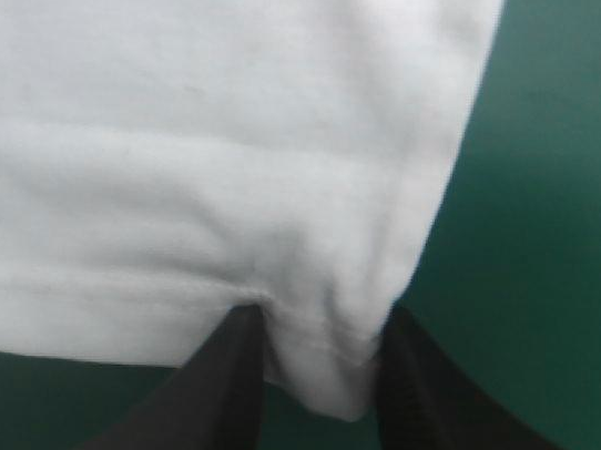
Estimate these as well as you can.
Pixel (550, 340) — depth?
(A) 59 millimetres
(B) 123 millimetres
B
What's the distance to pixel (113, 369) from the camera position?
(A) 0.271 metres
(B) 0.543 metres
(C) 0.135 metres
C
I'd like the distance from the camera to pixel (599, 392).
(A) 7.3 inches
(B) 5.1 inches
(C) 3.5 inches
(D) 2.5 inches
B
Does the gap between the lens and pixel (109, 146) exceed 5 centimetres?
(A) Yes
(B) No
A
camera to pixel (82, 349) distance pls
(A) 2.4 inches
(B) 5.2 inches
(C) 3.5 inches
B
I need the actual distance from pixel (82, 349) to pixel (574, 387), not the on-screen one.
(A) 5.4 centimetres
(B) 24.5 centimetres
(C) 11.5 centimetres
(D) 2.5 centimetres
C
